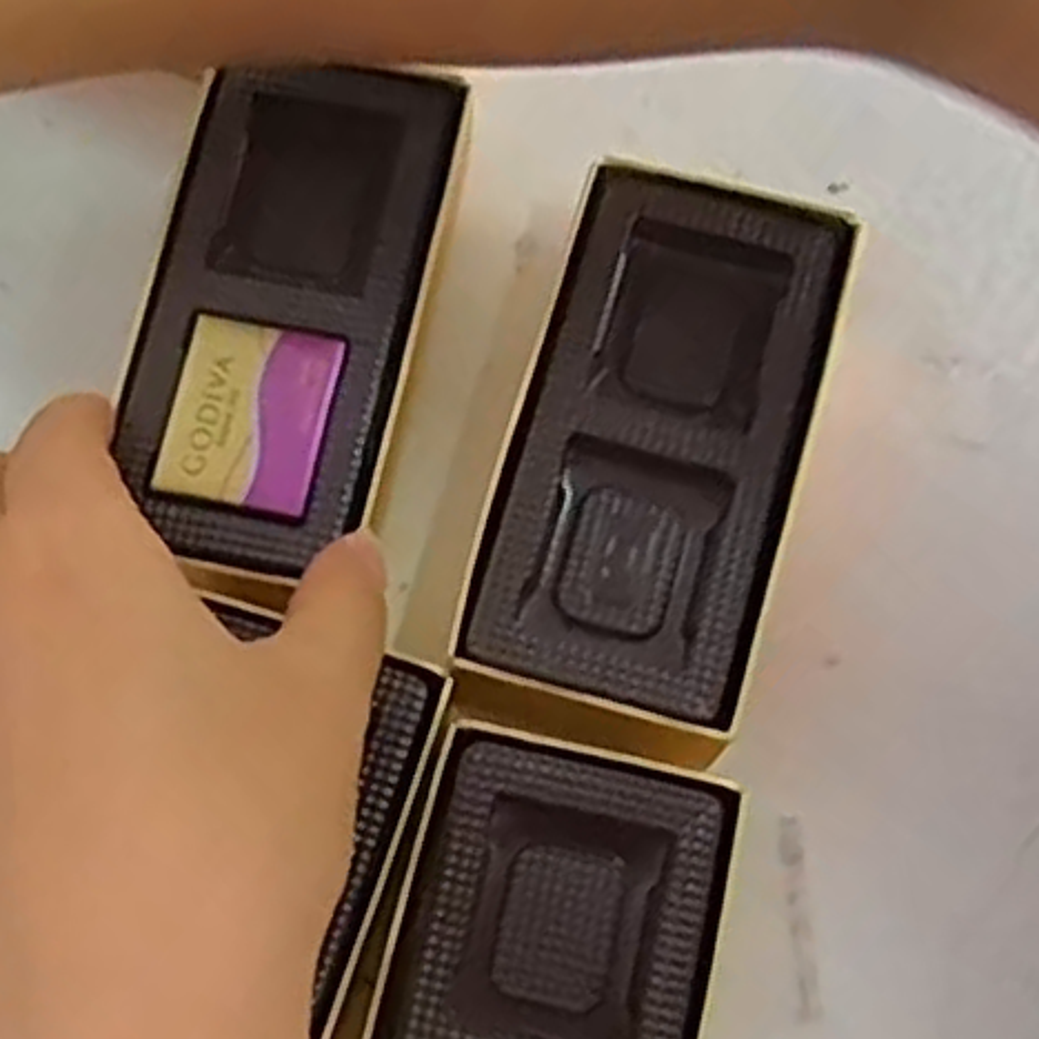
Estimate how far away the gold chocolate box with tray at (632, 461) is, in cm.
26.9
